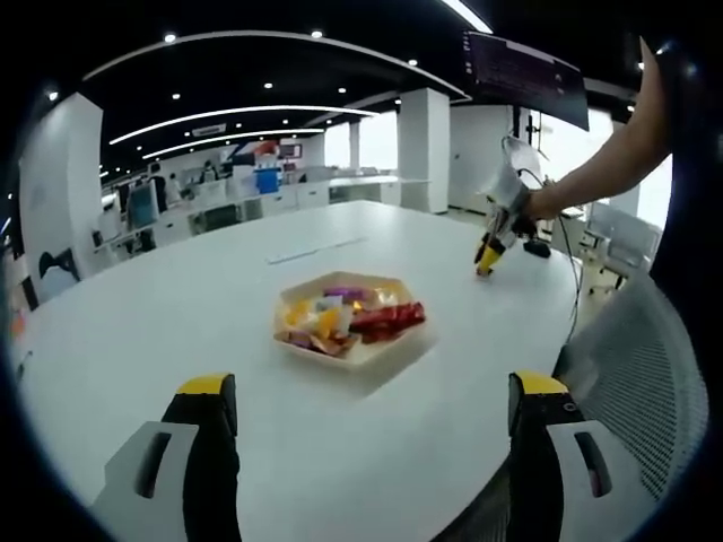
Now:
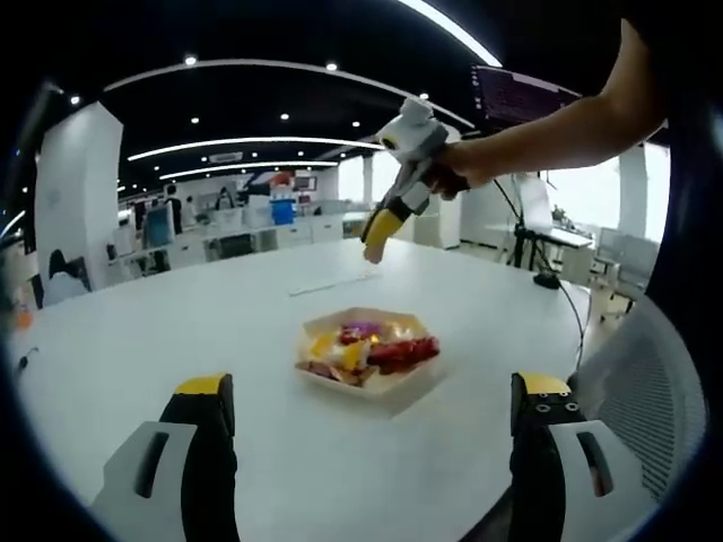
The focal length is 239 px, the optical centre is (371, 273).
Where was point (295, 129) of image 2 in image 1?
[279, 97]
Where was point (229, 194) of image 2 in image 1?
[214, 167]
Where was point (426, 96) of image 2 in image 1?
[415, 62]
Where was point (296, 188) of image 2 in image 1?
[281, 156]
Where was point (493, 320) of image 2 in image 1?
[481, 286]
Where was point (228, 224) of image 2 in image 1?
[213, 196]
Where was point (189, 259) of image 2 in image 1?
[174, 235]
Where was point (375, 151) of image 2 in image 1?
[362, 117]
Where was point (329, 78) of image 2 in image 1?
[314, 45]
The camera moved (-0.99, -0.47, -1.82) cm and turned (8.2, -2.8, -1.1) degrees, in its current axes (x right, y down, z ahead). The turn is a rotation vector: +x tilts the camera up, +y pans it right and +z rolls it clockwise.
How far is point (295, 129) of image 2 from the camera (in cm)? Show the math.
In image 1: (279, 97)
Lens distortion: too large to triangulate
Depth ≈ 440.3 cm
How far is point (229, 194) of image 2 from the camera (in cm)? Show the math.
In image 1: (214, 167)
Lens distortion: too large to triangulate
Depth ≈ 501.3 cm
